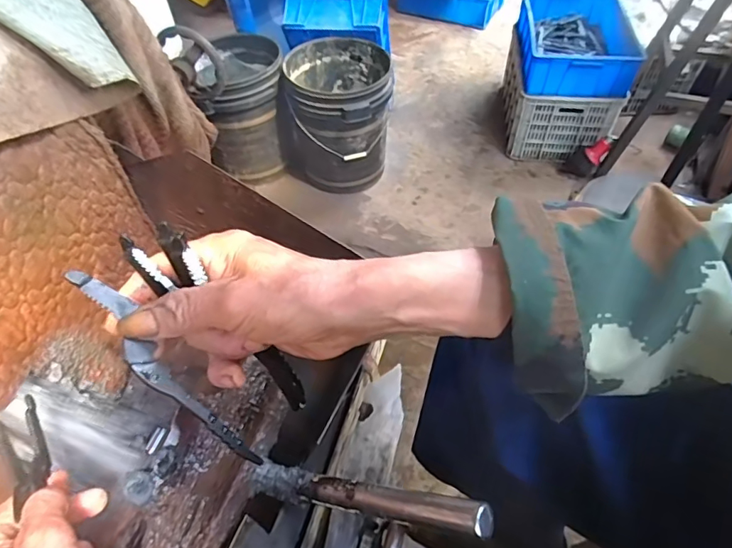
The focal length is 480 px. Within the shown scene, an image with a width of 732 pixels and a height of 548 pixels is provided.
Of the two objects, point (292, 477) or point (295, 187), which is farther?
point (295, 187)

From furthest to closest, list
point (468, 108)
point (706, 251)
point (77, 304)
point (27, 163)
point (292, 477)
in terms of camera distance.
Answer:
point (468, 108), point (77, 304), point (27, 163), point (292, 477), point (706, 251)

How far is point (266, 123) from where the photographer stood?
172.7cm

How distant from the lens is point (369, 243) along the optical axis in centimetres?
164.1

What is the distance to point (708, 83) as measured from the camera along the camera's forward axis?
6.677 ft

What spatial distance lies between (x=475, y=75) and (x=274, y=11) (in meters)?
1.038

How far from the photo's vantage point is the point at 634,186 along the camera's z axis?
173.7cm

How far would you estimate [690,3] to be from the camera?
1.584 m

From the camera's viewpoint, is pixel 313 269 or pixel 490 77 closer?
pixel 313 269

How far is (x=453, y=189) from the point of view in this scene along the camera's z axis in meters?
1.857

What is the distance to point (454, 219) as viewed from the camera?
1.737m

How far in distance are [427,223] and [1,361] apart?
1.463 metres

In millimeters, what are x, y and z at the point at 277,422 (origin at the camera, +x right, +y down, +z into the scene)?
(-69, 116, 376)

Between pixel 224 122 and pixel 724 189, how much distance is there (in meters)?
1.843

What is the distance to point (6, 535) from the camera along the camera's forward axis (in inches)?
10.52

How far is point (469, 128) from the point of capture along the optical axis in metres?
2.122

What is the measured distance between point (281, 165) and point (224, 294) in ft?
5.546

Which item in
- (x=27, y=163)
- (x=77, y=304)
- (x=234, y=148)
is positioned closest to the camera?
(x=27, y=163)

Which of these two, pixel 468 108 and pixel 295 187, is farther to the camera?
pixel 468 108

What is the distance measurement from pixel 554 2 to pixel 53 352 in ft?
7.027

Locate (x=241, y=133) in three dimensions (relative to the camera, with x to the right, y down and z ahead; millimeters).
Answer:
(-445, -503, 1710)

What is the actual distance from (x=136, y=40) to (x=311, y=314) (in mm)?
435

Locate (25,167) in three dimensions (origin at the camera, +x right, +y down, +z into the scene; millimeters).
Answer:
(-277, -87, 391)
